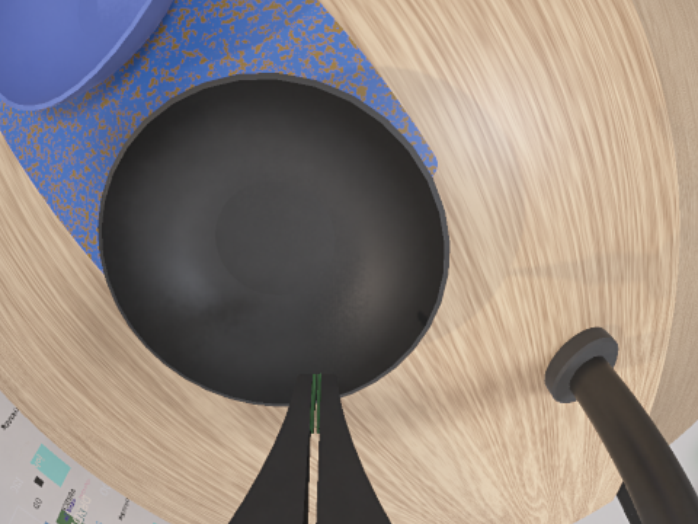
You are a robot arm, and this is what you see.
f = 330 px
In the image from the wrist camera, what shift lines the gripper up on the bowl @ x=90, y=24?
left 158mm, up 200mm

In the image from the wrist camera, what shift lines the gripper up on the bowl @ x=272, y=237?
left 31mm, up 32mm

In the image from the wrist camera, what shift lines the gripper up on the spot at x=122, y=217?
left 115mm, up 63mm

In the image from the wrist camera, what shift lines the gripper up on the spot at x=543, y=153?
right 152mm, up 96mm

